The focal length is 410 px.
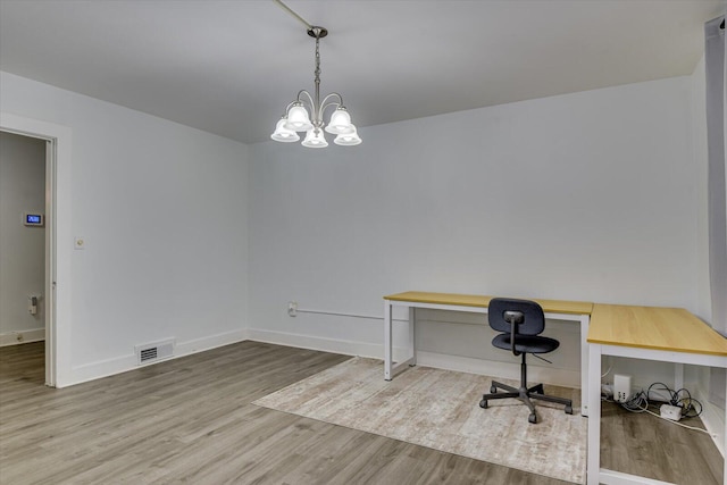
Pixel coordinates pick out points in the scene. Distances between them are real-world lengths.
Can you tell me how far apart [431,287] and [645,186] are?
2.06 meters

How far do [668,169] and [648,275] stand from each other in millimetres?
867

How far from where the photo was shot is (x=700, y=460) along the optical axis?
236 centimetres

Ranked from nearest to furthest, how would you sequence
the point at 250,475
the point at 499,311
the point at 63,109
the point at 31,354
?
the point at 250,475 → the point at 499,311 → the point at 63,109 → the point at 31,354

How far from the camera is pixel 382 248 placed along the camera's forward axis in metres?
4.54

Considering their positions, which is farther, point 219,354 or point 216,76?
point 219,354

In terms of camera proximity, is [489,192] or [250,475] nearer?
[250,475]

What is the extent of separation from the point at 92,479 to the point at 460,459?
201 cm

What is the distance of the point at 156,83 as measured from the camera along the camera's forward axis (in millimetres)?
3455

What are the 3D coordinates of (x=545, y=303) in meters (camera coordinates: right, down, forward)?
(1.50, 0.51, 3.39)

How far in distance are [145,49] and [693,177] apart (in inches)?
165

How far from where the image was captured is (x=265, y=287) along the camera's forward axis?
17.5ft

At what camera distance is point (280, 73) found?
325cm

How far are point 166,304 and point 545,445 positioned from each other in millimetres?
3874

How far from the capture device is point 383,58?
118 inches

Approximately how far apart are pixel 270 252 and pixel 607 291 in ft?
12.3

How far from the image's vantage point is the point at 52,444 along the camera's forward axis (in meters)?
2.54

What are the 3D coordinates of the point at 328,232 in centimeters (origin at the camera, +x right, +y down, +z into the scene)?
(-41, -12, 487)

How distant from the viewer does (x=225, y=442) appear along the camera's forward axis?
2592mm

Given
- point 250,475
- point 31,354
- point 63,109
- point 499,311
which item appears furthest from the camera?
point 31,354

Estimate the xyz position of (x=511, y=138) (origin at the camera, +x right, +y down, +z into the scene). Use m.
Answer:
(1.41, -0.99, 3.90)

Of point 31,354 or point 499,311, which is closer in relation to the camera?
point 499,311

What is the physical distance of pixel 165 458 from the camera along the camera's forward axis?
2.40 meters
